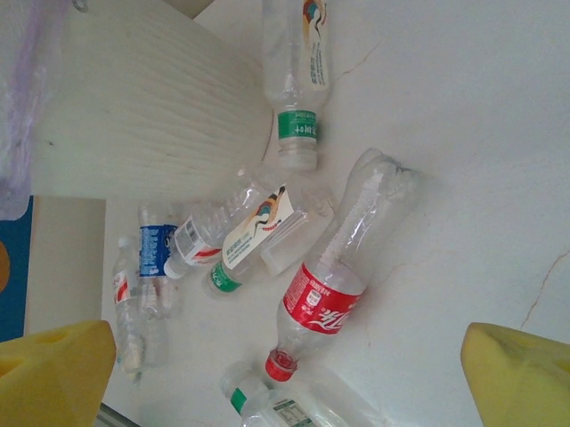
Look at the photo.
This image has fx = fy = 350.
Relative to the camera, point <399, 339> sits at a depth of 12.1 inches.
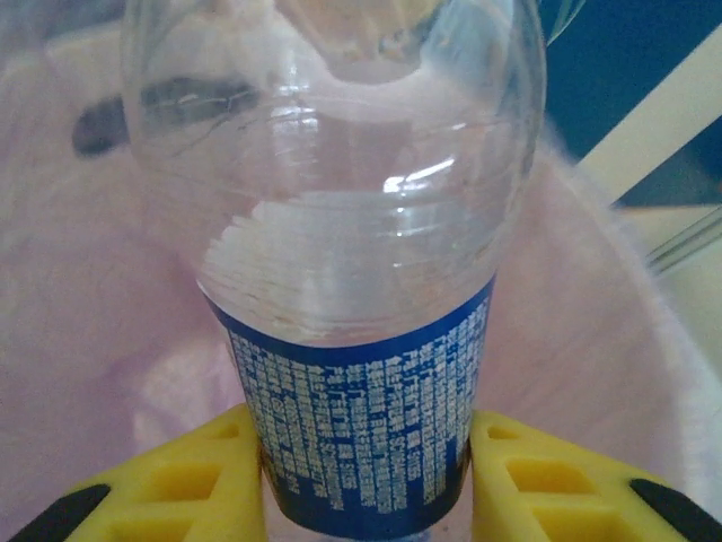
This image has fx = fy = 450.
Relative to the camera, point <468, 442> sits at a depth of 3.1 inches.
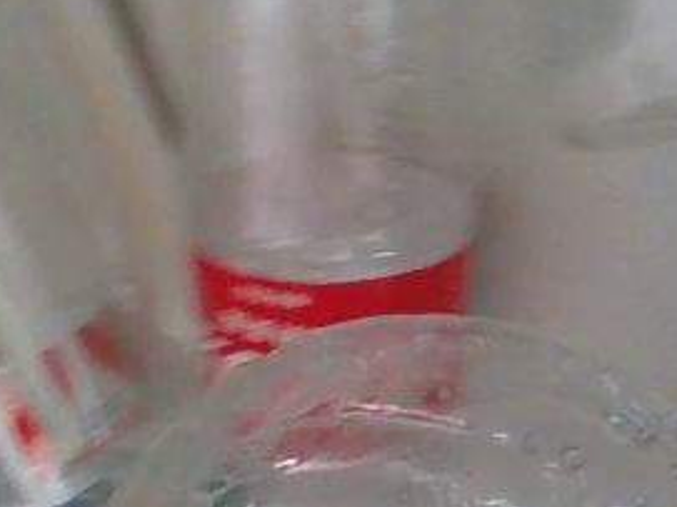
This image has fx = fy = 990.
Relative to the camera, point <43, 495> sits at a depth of 12.2 inches.
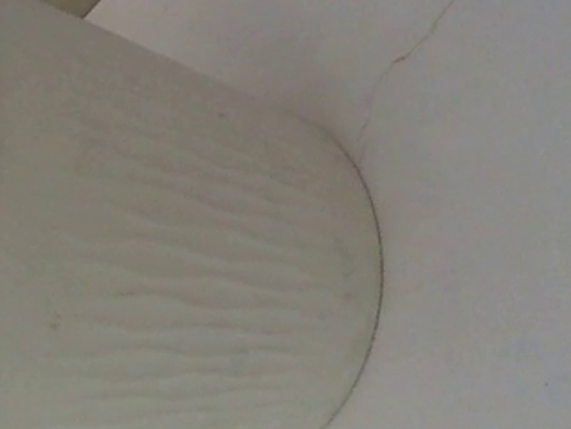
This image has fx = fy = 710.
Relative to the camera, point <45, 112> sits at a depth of 9.6 inches.
